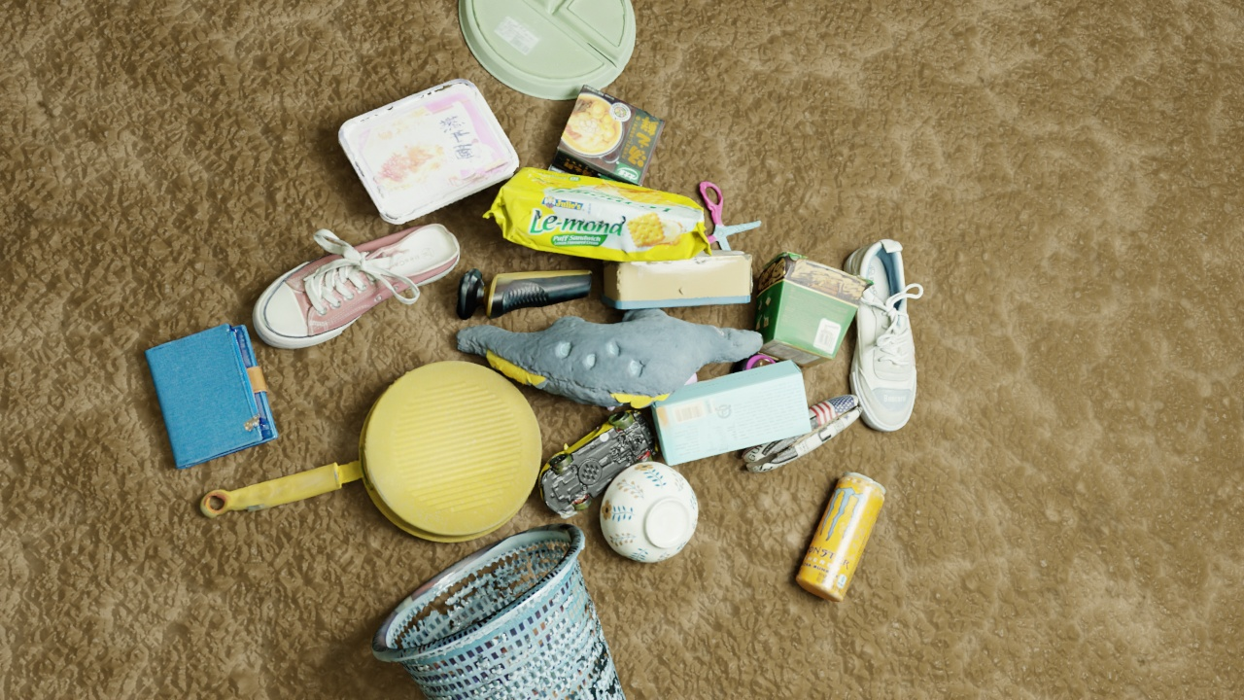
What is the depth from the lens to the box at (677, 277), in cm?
105.4
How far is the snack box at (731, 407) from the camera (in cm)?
102.1
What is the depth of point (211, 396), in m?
0.915
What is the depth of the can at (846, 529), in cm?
105.5
